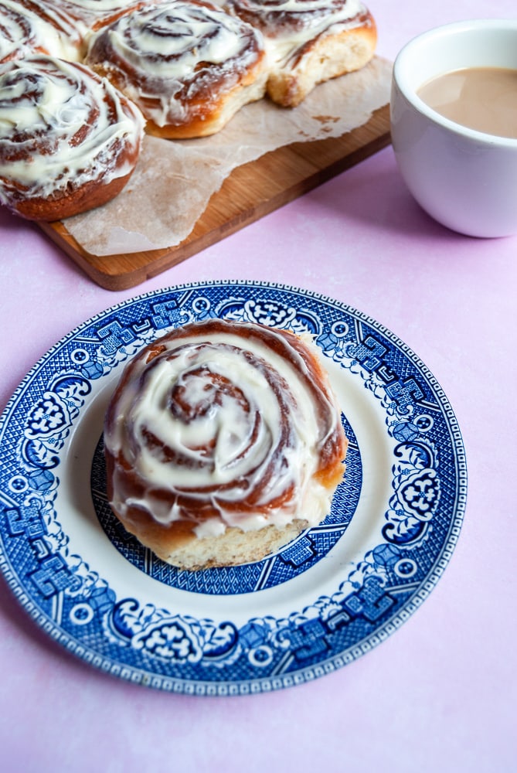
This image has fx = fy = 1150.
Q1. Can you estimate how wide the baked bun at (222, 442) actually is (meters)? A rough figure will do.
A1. about 0.09 m

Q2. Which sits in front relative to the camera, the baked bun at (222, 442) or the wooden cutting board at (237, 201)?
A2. the baked bun

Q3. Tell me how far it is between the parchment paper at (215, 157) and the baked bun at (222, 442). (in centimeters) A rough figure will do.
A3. about 21 cm

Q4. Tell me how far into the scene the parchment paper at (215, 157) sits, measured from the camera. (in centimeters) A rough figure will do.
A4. about 58 cm

